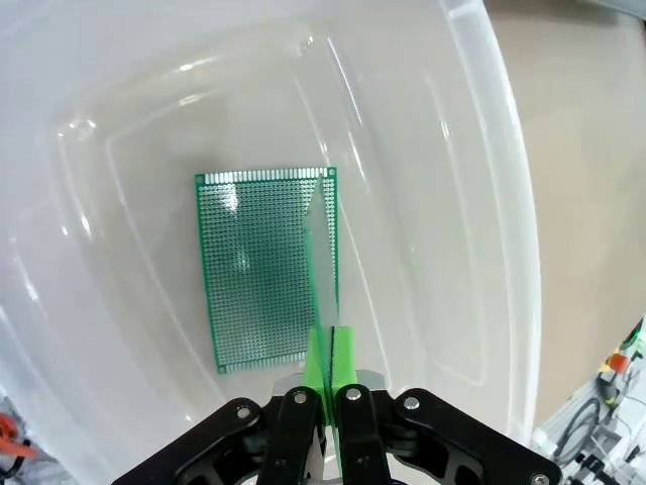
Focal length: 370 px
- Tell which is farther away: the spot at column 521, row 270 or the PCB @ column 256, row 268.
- The spot at column 521, row 270.
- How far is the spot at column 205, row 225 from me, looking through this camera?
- 196 mm.
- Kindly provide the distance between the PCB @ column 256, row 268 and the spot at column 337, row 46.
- 142 mm.
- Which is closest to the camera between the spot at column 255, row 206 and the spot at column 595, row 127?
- The spot at column 255, row 206.
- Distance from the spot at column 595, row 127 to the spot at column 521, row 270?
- 181 mm.
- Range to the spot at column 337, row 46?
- 199 mm.
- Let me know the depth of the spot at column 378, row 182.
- 226 mm.
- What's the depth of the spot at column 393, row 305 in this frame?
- 249 mm.
